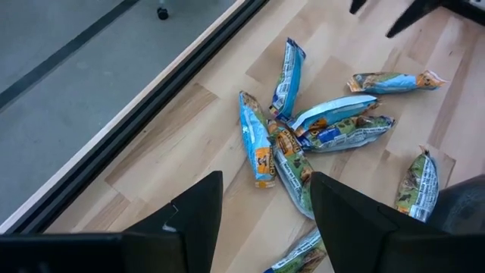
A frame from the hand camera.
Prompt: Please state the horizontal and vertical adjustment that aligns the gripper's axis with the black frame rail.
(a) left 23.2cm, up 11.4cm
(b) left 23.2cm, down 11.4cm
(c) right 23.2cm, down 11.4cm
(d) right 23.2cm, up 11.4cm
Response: b

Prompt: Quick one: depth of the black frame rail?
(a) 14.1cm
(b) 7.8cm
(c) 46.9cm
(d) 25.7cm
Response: d

